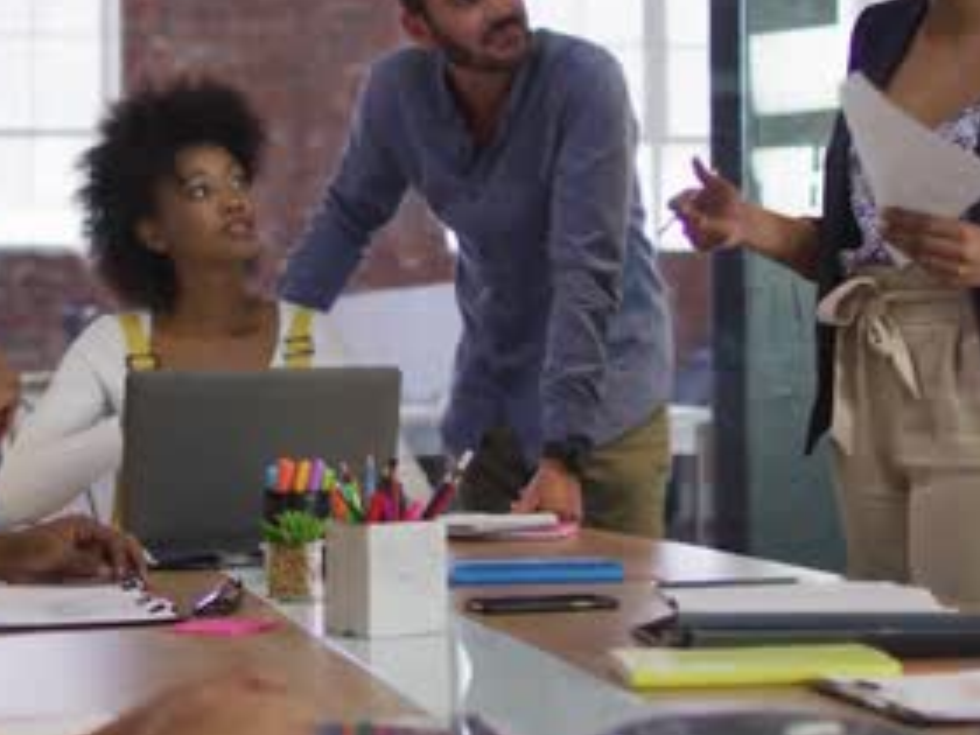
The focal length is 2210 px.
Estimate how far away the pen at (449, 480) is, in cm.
204.5
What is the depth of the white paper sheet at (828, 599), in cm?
192.4
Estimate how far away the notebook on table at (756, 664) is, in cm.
160.6
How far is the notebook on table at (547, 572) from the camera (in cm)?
232.4
